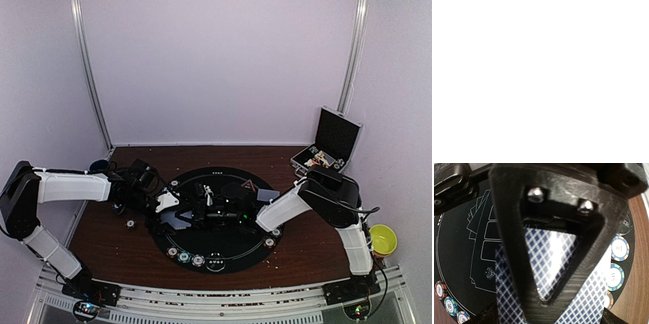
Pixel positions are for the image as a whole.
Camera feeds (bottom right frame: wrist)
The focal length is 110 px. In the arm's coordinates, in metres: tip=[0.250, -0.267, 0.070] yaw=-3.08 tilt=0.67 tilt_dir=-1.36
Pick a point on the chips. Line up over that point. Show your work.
Chips: at (618, 248)
Going straight down, the gripper lands at: (545, 305)
Error right in the picture ≈ 0.107 m
Error up in the picture ≈ 0.063 m
Picture right, in the arm's axes = (cos(yaw), sin(yaw)) = (cos(-3.08), sin(-3.08)) = (-0.998, -0.062)
Picture up, in the arm's axes = (-sin(yaw), cos(yaw)) = (0.062, -0.998)
Move = error right × picture right + error up × picture up = 0.107 × (-0.998, -0.062) + 0.063 × (0.062, -0.998) = (-0.103, -0.070) m
Goal = tip + move = (0.250, -0.267) + (-0.103, -0.070) = (0.147, -0.337) m
Distance to move = √((-0.103)² + (-0.070)²) = 0.125 m
Lined up already (within 0.02 m)? 0.125 ≥ 0.02, so no
